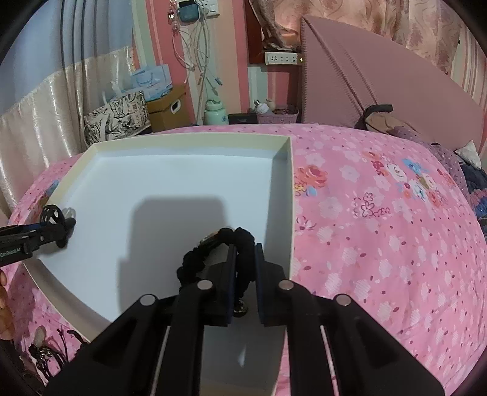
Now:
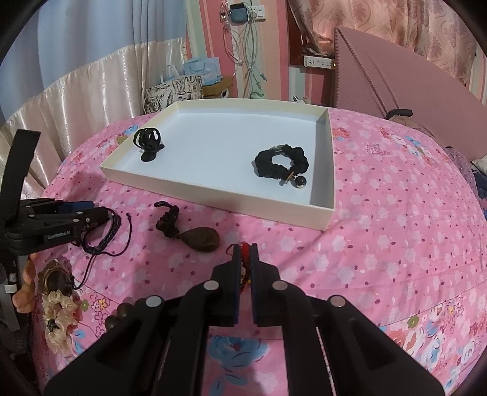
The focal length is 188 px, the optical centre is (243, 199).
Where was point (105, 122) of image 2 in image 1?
[45, 163]
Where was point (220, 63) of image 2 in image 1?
[170, 70]
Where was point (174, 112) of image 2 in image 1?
[93, 158]
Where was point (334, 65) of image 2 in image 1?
[301, 60]
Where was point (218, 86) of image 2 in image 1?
[165, 99]
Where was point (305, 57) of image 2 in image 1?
[266, 53]
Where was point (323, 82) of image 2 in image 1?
[289, 80]
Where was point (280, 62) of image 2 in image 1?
[238, 62]
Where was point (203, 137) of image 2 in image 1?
[111, 208]
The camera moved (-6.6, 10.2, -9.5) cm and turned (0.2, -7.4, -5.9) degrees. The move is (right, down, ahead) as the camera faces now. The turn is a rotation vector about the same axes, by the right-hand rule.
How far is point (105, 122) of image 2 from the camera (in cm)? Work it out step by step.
Same point in image 1: (45, 163)
Lens distortion: too large to triangulate
Depth ≈ 48.8 cm
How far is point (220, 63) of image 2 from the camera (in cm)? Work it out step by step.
Same point in image 1: (170, 70)
Lens distortion: too large to triangulate
Depth ≈ 82.5 cm
